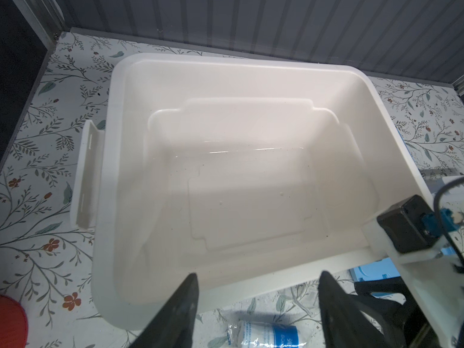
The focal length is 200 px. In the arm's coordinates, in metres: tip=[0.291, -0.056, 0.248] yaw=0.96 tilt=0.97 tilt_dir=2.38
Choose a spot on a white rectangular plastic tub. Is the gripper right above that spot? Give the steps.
White rectangular plastic tub: pixel (256, 157)
Where the gripper would land: (236, 285)
Gap right in the image ≈ 0.051 m
Gap up in the image ≈ 0.205 m
Image right, in the arm's axes = (cos(yaw), sin(yaw)) = (cos(0.96), sin(0.96)) = (0.574, 0.819)
Image up, in the arm's axes = (-sin(yaw), cos(yaw)) = (-0.819, 0.574)
Move = gap right × image right + gap up × image up = 0.051 × (0.574, 0.819) + 0.205 × (-0.819, 0.574) = (-0.139, 0.159) m
Target = tip + move = (0.291, -0.056) + (-0.139, 0.159) = (0.152, 0.103) m
Length of the move = √((-0.139)² + 0.159²) = 0.211 m
Lined up (within 0.02 m)? 0.211 ≥ 0.02, so no
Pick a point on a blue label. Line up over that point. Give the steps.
Blue label: pixel (284, 332)
Where the gripper would land: (236, 285)
Gap right in the image ≈ 0.085 m
Gap up in the image ≈ -0.053 m
Image right, in the arm's axes = (cos(yaw), sin(yaw)) = (cos(0.96), sin(0.96)) = (0.574, 0.819)
Image up, in the arm's axes = (-sin(yaw), cos(yaw)) = (-0.819, 0.574)
Move = gap right × image right + gap up × image up = 0.085 × (0.574, 0.819) + (-0.053) × (-0.819, 0.574) = (0.092, 0.039) m
Target = tip + move = (0.291, -0.056) + (0.092, 0.039) = (0.383, -0.017) m
Length of the move = √(0.092² + 0.039²) = 0.100 m
Lined up before moving (within 0.02 m)? 0.100 ≥ 0.02, so no
